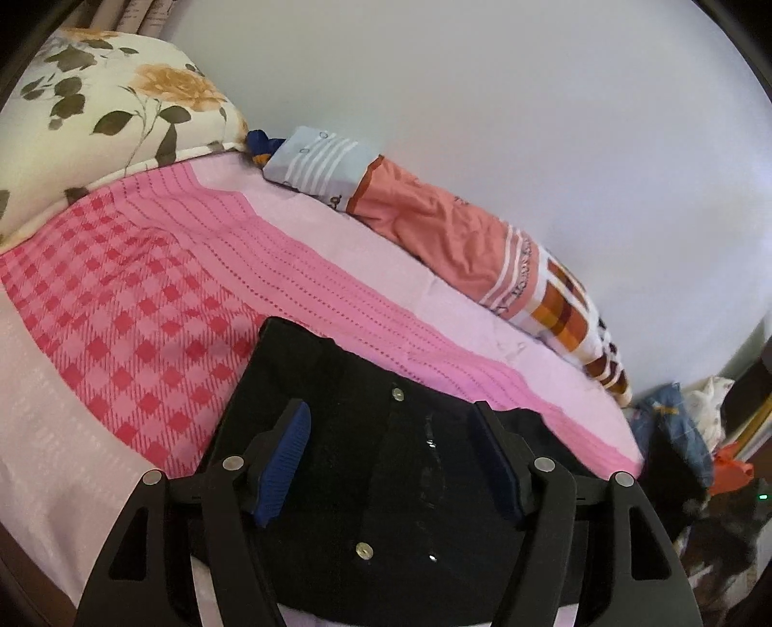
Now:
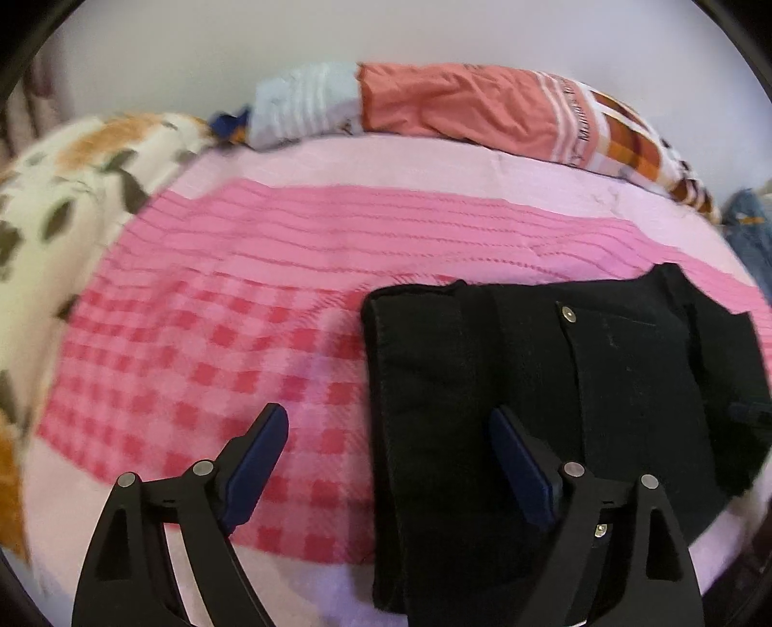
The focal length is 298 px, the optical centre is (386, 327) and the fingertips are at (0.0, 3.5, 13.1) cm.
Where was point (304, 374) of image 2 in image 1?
[207, 346]
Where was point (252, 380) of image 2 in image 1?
[175, 329]
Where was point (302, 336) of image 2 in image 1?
[219, 323]
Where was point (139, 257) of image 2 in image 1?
[141, 199]
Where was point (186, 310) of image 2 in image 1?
[157, 260]
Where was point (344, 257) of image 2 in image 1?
[274, 293]
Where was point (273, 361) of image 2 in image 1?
[193, 326]
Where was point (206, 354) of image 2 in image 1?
[154, 296]
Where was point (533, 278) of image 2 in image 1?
[391, 368]
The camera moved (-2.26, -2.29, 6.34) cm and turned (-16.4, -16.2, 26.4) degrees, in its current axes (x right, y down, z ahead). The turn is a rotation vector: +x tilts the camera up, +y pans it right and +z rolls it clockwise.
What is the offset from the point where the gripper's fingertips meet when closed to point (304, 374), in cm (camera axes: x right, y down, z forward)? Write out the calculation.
Same point in image 1: (207, 346)
Lens distortion: too large to triangulate
Depth by eye ≈ 14.8 cm
Right of the camera = (x - centre x) × depth / focal length = (304 - 386) × 14.8 / 298 = -4.1 cm
Down from the camera = (y - centre y) × depth / focal length = (374 - 327) × 14.8 / 298 = 2.3 cm
Offset = (right, down, depth) - fingertips = (-4.1, 2.3, 14.8) - (0.0, 3.5, 13.1) = (-4.1, -1.2, 1.7) cm
Would closing now pinch that exact spot? no
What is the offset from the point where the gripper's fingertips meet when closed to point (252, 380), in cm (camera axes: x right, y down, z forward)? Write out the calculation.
Same point in image 1: (175, 329)
Lens distortion: too large to triangulate
Depth by eye ≈ 13.6 cm
Right of the camera ≈ -6.7 cm
Down from the camera ≈ 2.7 cm
Offset = (right, down, depth) - fingertips = (-6.7, 2.7, 13.6) - (0.0, 3.5, 13.1) = (-6.7, -0.8, 0.5) cm
Would closing now pinch that exact spot? no
